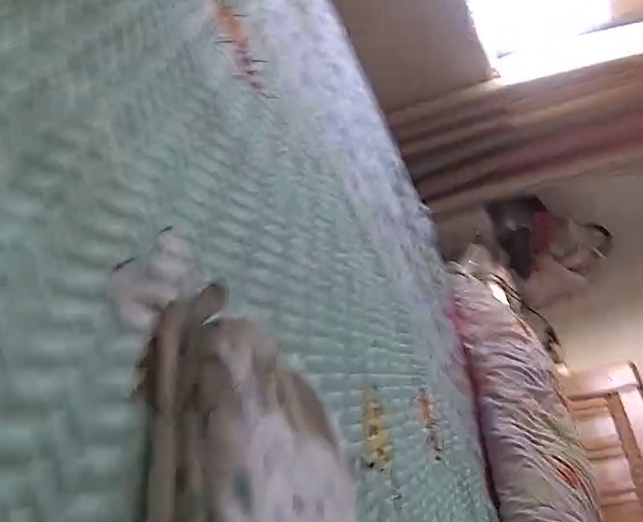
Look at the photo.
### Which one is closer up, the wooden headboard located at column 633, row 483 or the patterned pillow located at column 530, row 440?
the patterned pillow

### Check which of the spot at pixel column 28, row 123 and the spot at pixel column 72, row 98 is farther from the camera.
the spot at pixel column 72, row 98

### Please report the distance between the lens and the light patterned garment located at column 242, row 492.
23.8 cm

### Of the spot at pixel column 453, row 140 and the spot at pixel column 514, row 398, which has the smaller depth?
the spot at pixel column 514, row 398

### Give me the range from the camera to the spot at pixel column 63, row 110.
26.8 cm

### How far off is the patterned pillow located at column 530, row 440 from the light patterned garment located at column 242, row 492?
127.9 cm

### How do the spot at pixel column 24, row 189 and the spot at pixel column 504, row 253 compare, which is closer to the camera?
the spot at pixel column 24, row 189

